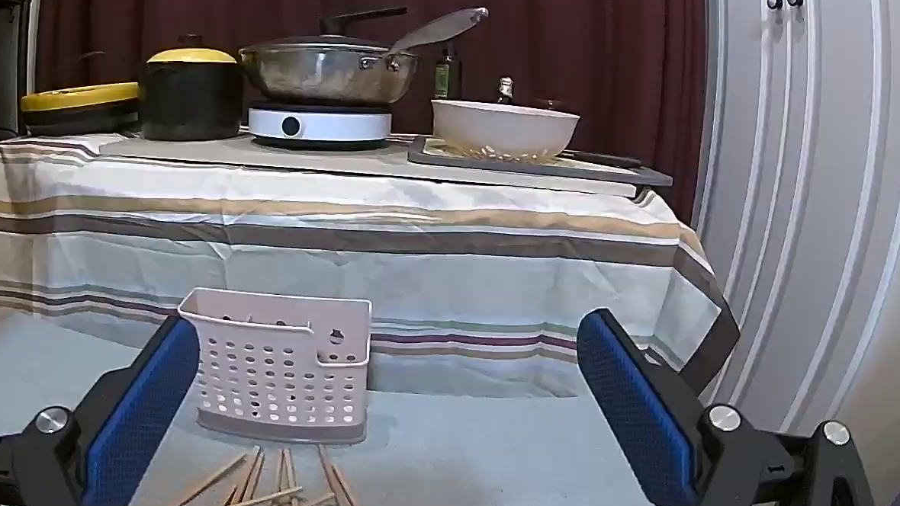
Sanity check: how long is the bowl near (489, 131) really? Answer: approximately 8.2 inches
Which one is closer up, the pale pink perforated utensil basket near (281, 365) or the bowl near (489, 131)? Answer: the pale pink perforated utensil basket
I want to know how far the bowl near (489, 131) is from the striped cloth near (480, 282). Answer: approximately 8.2 inches
